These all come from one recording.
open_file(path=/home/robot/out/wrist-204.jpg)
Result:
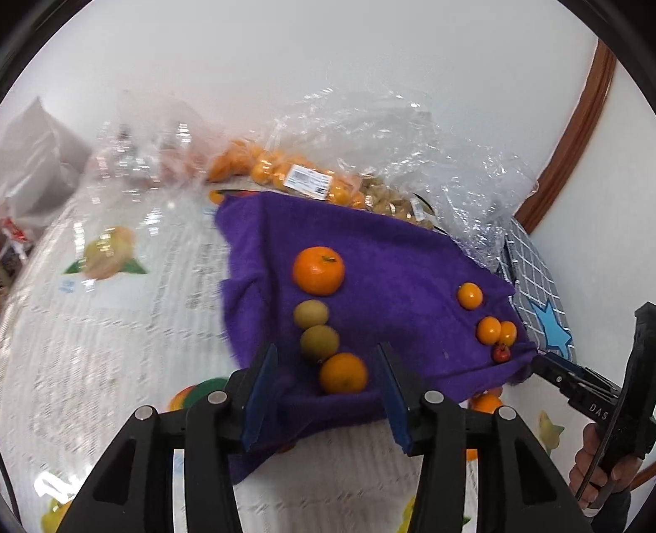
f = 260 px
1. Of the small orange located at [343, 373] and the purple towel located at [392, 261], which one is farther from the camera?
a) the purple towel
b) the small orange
a
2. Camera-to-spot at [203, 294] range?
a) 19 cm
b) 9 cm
a
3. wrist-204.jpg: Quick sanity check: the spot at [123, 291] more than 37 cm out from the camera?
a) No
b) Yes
a
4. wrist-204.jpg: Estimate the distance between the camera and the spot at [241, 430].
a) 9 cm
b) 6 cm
b
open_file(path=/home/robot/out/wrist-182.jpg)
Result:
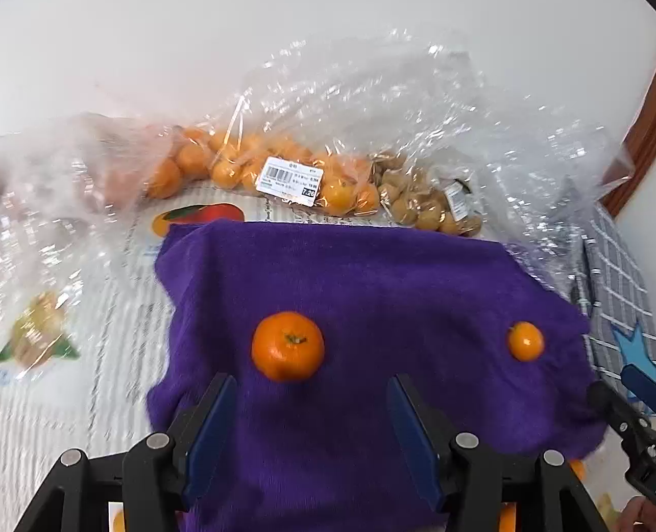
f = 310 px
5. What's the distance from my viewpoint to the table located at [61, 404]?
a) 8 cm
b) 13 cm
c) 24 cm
b
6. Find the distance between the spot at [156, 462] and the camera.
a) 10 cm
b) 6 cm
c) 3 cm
b
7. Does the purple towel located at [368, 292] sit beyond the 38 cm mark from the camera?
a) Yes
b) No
b
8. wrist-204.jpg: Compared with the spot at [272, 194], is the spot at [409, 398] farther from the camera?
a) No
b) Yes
a
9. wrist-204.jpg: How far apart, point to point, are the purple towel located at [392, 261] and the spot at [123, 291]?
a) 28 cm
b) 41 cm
a
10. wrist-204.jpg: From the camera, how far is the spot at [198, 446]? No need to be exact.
5 cm.
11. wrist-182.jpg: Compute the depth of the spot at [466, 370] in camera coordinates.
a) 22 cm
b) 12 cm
a
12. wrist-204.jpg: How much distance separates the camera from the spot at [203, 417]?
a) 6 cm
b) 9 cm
a
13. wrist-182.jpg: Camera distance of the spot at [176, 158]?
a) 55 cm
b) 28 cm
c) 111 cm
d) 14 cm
b
